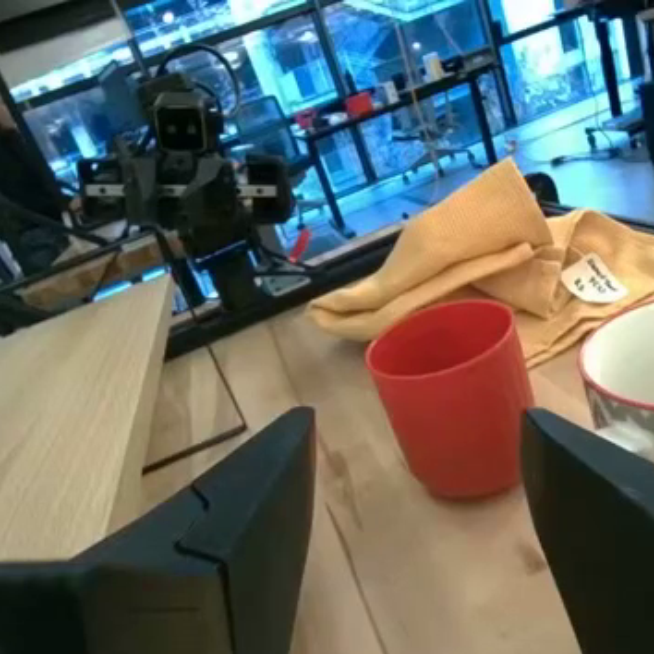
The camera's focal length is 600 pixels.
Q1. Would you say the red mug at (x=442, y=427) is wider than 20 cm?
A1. No.

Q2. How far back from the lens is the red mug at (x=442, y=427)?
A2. 31.2 cm.

